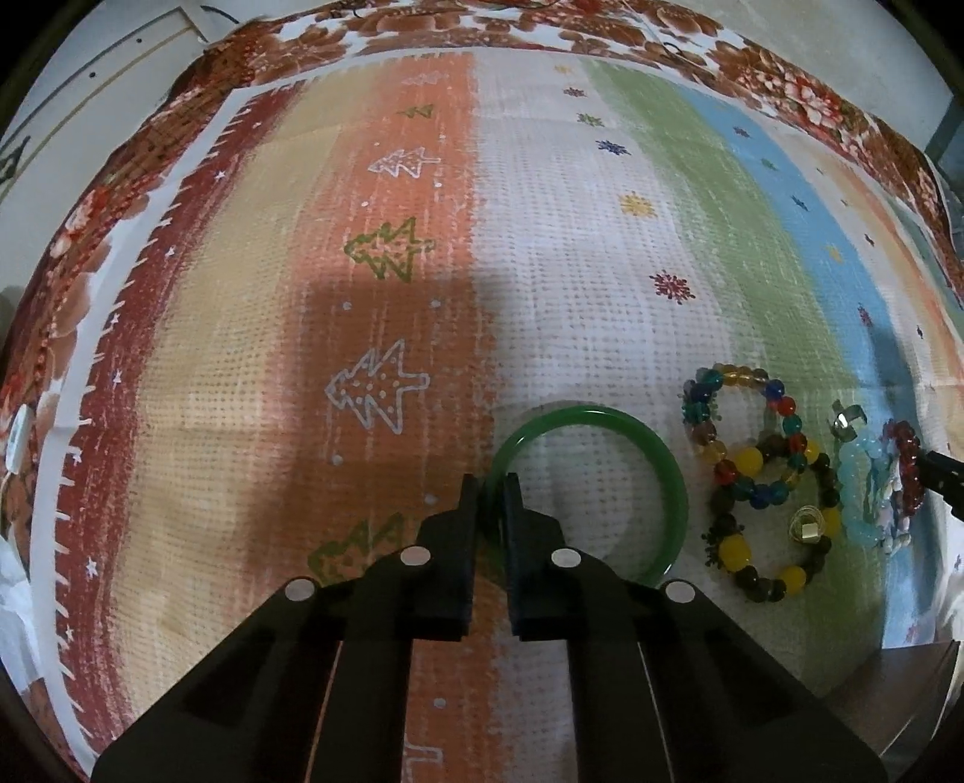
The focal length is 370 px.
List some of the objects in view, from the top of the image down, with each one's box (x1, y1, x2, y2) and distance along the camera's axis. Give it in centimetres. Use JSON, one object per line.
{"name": "colorful beaded bracelet", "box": [683, 363, 819, 510], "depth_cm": 11.7}
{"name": "colorful beaded bracelet", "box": [703, 452, 841, 603], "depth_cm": 10.9}

